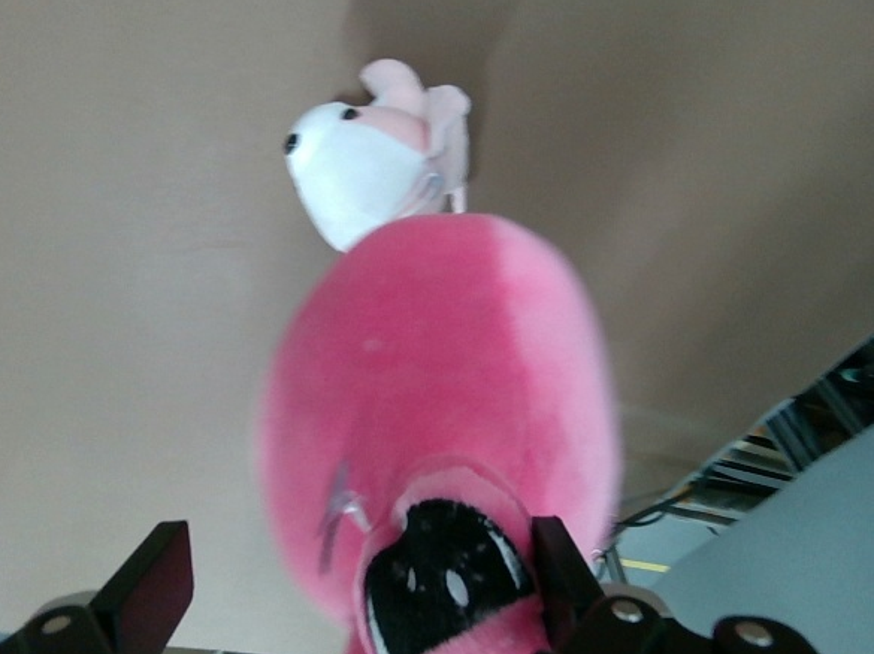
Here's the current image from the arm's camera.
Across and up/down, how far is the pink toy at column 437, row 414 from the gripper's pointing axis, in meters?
right: 0.022 and up: 0.029
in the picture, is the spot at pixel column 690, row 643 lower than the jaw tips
yes
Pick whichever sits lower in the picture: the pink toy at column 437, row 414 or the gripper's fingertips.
the gripper's fingertips
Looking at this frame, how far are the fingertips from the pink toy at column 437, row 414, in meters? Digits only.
0.040
